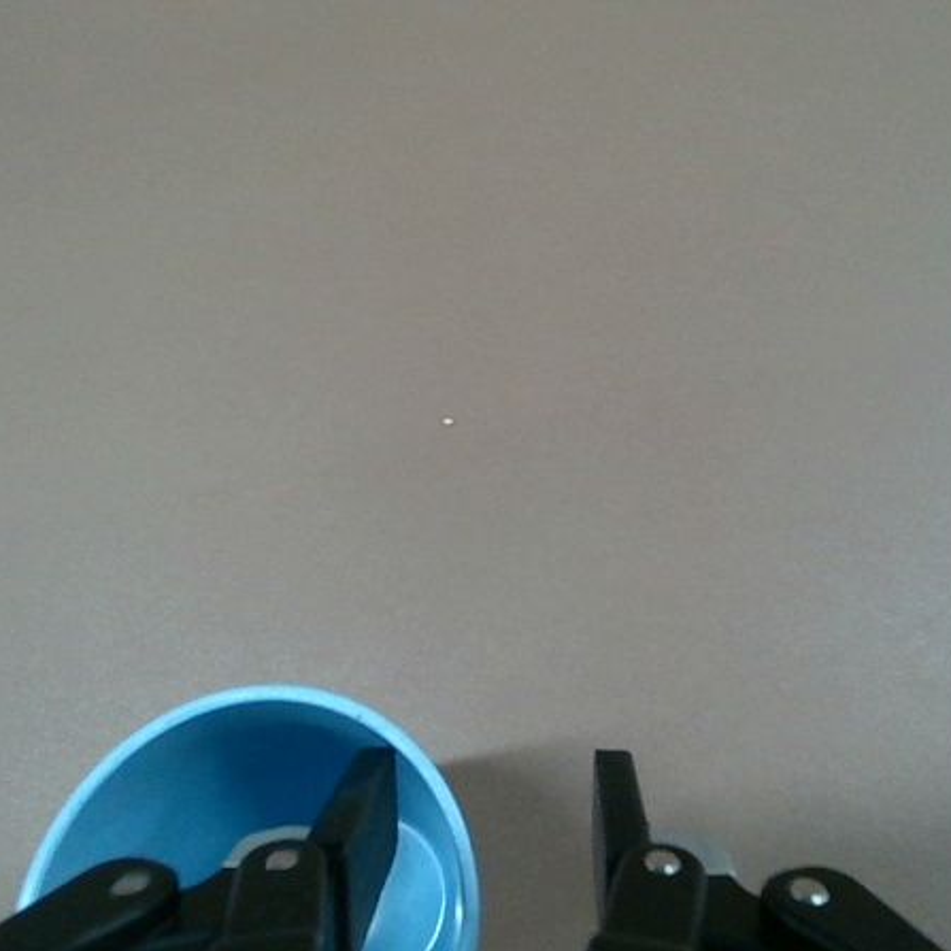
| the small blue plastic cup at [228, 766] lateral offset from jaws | Left by 2 in |
